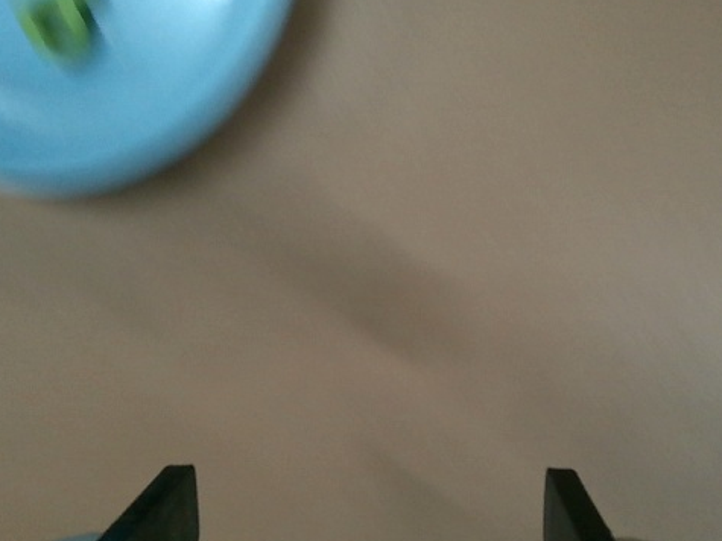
Is it the surface at (x=696, y=8) or the surface at (x=158, y=281) that's farther from the camera?
Answer:
Looking at the surface at (x=696, y=8) and the surface at (x=158, y=281), the one further back is the surface at (x=158, y=281).
At what distance from the camera does the surface at (x=34, y=193) appear, in cm?
Answer:
In this image, the depth of the surface at (x=34, y=193) is roughly 24.8 centimetres.
Is it the case that the surface at (x=117, y=163) lies farther from the camera than the surface at (x=78, y=406)?
Answer:
No.
what depth is the surface at (x=316, y=151) at
Use cm.
Answer:
The distance between the lens and the surface at (x=316, y=151) is 22.8 centimetres.
